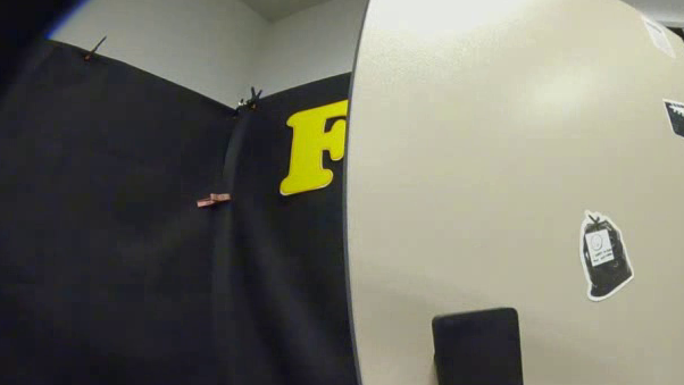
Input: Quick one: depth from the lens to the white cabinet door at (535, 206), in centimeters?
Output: 16.7 cm.
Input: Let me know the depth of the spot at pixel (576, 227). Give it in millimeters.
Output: 167 mm.
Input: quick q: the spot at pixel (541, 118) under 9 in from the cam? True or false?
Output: True.
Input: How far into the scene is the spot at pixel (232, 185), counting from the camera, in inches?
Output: 42.9 in.
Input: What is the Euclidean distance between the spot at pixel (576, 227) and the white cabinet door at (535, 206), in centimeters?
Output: 2.9 cm.
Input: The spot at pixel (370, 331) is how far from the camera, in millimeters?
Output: 135 mm.
